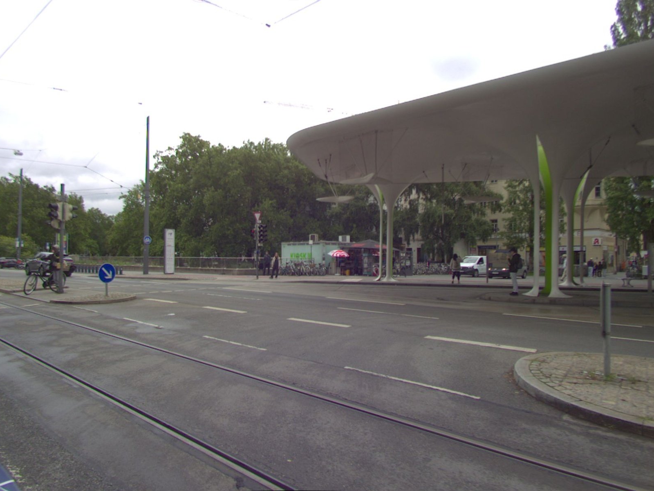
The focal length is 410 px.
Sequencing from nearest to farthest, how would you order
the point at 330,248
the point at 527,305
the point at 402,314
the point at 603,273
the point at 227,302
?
the point at 402,314 → the point at 227,302 → the point at 527,305 → the point at 330,248 → the point at 603,273

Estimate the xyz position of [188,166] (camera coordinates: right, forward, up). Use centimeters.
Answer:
(-2516, 7221, 1394)

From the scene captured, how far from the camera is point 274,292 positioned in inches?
664

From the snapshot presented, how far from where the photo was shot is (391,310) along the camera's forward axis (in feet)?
37.5

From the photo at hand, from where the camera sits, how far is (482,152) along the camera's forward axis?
72.1 feet

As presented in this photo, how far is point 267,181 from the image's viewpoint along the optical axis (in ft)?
217

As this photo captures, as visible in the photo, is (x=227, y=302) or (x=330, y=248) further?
(x=330, y=248)

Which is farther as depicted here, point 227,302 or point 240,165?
point 240,165

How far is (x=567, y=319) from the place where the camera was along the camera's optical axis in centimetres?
1082

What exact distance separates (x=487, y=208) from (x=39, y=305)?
170 ft

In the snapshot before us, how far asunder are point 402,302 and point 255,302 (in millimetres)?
5011

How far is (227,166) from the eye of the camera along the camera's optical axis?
2528 inches

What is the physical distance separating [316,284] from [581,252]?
48.2 ft

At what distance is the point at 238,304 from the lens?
37.9ft

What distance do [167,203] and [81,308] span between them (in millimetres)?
63352

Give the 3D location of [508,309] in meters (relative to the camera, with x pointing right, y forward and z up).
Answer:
(5.40, 12.69, -1.86)

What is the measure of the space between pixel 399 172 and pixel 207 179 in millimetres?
51170

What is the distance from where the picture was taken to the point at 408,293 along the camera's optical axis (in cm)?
1803

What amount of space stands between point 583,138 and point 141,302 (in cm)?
1568

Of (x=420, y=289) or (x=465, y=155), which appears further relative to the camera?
(x=465, y=155)

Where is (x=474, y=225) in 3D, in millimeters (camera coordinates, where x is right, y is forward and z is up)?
(17053, 48956, 2309)

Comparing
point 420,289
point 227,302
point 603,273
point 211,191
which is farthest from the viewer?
point 211,191

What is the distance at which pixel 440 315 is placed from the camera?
10683mm
